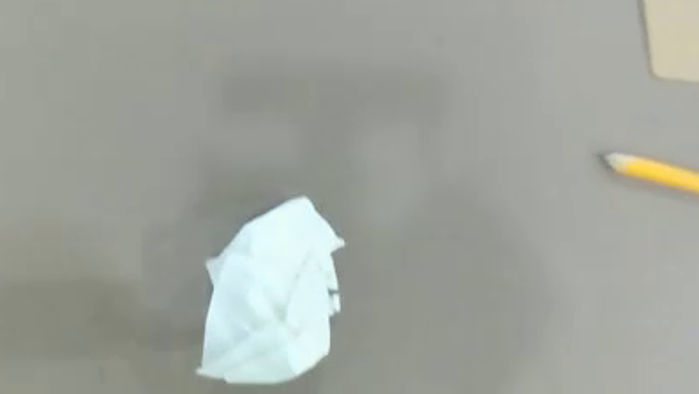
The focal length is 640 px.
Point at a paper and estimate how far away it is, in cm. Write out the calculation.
Location: (272, 304)
Opposite edges: (265, 381), (279, 205)
Span in the image = sqrt((279 - 265)**2 + (381 - 205)**2) = 177 px
Physical span ~ 5.8 cm
Depth = focal length * physical span / span in the image = 640 * 5.8 / 177 = 21.0 cm
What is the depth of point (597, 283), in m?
0.230
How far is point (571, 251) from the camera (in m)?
0.229
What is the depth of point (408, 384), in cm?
23.8
